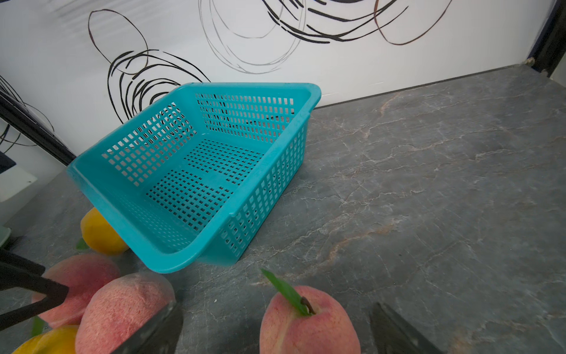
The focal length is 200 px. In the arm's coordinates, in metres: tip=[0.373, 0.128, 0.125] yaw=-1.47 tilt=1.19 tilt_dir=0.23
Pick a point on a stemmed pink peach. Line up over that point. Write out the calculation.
Stemmed pink peach: at (309, 321)
Where the gripper would land: (305, 311)
Offset right in the image ≈ 0.002 m
Offset up in the image ≈ -0.006 m
Image right, in the arm's axes = (cos(yaw), sin(yaw)) = (cos(-1.47), sin(-1.47)) = (0.101, -0.995)
Image up, in the arm's axes = (-sin(yaw), cos(yaw)) = (0.995, 0.101)
Move = offset right * image right + offset up * image up = 0.002 * (0.101, -0.995) + (-0.006) * (0.995, 0.101) = (-0.006, -0.003) m
Goal = tip + move = (0.373, 0.128) + (-0.006, -0.003) = (0.367, 0.125) m
Distance to move = sqrt((-0.006)^2 + (-0.003)^2) = 0.007 m
Lined up already (within 0.02 m)? 0.007 < 0.02, so yes
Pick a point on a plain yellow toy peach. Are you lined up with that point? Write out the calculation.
Plain yellow toy peach: at (101, 233)
Where the gripper would land: (305, 311)
Offset right in the image ≈ -0.282 m
Offset up in the image ≈ 0.097 m
Image right, in the arm's axes = (cos(yaw), sin(yaw)) = (cos(-1.47), sin(-1.47)) = (0.101, -0.995)
Image up, in the arm's axes = (-sin(yaw), cos(yaw)) = (0.995, 0.101)
Move = offset right * image right + offset up * image up = -0.282 * (0.101, -0.995) + 0.097 * (0.995, 0.101) = (0.068, 0.290) m
Goal = tip + move = (0.373, 0.128) + (0.068, 0.290) = (0.441, 0.418) m
Distance to move = sqrt(0.068^2 + 0.290^2) = 0.298 m
Lined up (within 0.02 m)? 0.298 >= 0.02, so no
